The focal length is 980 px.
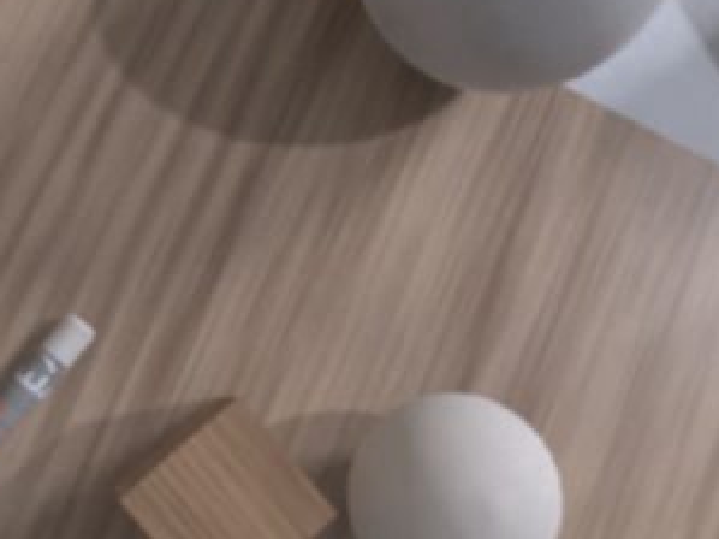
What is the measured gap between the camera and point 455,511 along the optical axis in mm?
182

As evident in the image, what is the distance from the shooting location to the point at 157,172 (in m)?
0.217

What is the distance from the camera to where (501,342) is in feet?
0.768

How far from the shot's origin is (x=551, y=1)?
18.5 cm

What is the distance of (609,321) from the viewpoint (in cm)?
24.2

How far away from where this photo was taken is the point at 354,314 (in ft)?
0.739
